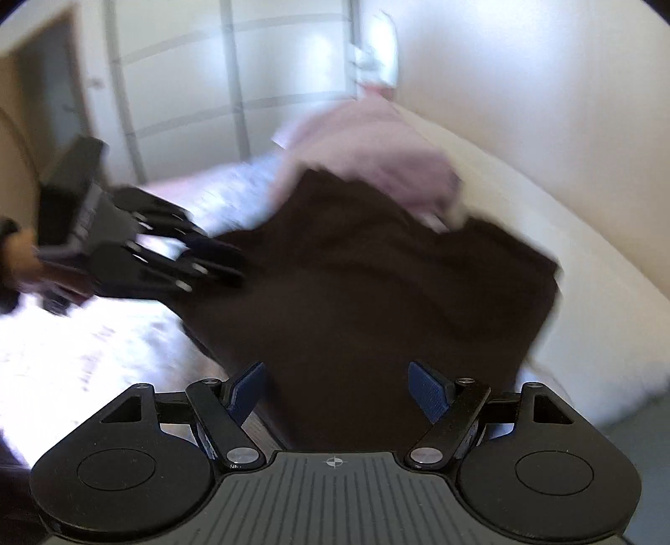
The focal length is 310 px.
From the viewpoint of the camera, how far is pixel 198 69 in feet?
5.321

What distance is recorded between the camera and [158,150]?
6.319 ft

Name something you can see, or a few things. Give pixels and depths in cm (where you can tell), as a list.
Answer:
- bed [84,360]: 66.6 cm
- cream padded headboard [544,218]

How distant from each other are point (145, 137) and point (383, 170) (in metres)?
2.130

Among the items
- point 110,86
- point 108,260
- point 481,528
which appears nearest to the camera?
point 481,528

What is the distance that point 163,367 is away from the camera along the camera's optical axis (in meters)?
0.651

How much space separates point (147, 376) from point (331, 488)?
0.763 metres

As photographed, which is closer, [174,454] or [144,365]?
[174,454]

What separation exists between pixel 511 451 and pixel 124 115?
2735 millimetres

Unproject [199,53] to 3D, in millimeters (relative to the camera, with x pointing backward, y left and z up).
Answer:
(-1545, 985, 1679)

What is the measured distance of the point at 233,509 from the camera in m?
0.042

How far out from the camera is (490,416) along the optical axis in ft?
0.257

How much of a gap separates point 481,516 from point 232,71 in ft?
7.910

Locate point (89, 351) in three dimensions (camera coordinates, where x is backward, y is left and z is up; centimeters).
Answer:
(-68.9, 73.4, -17.4)

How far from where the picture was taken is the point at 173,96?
170.4cm

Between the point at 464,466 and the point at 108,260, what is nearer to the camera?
the point at 464,466

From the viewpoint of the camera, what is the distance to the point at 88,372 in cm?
63.9

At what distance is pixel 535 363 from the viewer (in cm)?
41.4
